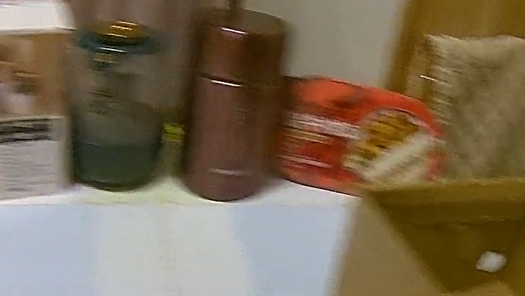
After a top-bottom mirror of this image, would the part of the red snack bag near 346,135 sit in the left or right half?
right
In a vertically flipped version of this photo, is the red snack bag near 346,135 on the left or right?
right
